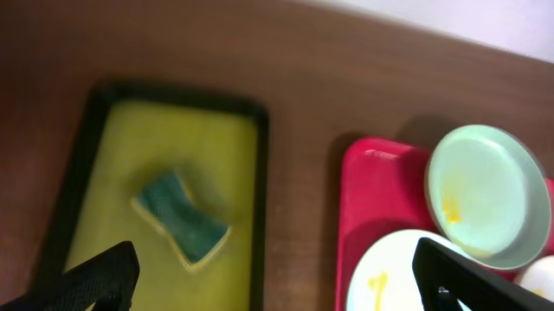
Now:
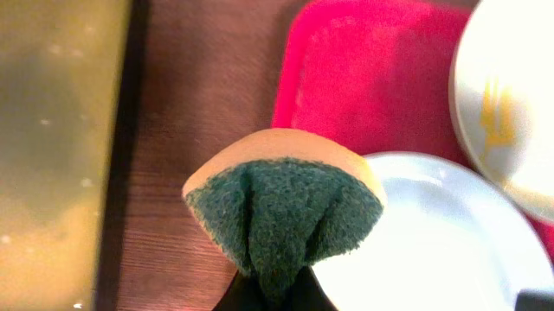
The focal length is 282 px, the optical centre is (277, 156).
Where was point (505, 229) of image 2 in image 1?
hidden
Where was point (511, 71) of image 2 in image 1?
[453, 184]
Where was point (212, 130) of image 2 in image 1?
[298, 212]
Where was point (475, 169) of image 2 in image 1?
[442, 239]
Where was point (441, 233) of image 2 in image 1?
hidden
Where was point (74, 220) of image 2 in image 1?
[217, 270]
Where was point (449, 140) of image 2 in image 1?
[426, 222]
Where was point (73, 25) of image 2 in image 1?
[213, 143]
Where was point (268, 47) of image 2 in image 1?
[326, 163]
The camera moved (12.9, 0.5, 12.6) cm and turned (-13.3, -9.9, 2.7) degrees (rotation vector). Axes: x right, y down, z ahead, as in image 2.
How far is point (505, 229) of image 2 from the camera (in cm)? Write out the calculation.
Match in image 1: hidden, so can't triangulate
Depth by eye ≈ 19.4 cm
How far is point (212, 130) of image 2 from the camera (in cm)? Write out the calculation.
Match in image 1: (298, 212)
Lens distortion: small
Corrected for the turn = (298, 212) rotated by (13.3, 9.9, -2.7) degrees = (349, 144)
Parallax in x = 349 − 212 = 137 px
Pixels from centre = 349 − 277 = 72 px
Depth = (focal length × move right − pixels from centre × move ahead) ÷ parallax = (282 × 12.9 − 72 × 12.6) ÷ 137 = (3637.8 − 907.2) ÷ 137 = 2730.6 ÷ 137 = 19.9 cm
